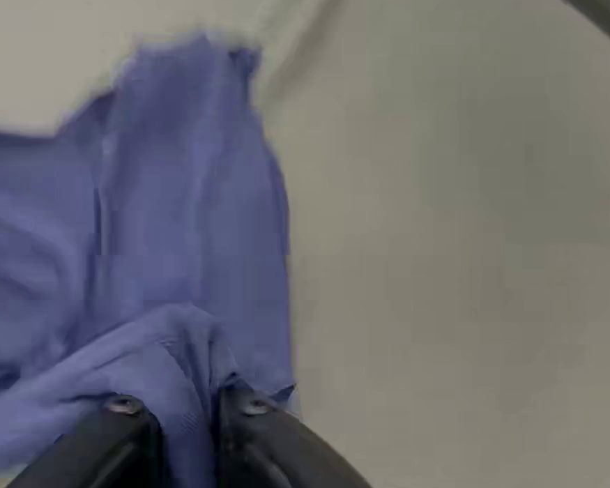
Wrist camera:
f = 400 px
Which of the two, the spot at (498,86) or the spot at (417,11), is further from the camera?
Answer:
The farther one is the spot at (417,11).
Please determine how far apart the spot at (385,32) and the spot at (498,86) are. Report lengths in inches.
Answer:
5.4 inches
Is the distance from the camera to the spot at (351,457) smaller than the distance from the camera to the spot at (258,13)?
Answer:
yes
How far is the spot at (417,11) to the spot at (413,395), in inches?
Answer:
About 17.0 inches.
How far back from the lens is the spot at (413,395), in inches?
Answer:
Estimated at 8.8 inches.
is the camera less than 20 inches away from the spot at (233,173)
Answer:
yes
So how far away from us is the spot at (385,32) in this picture, in inches?
Answer:
About 16.0 inches.
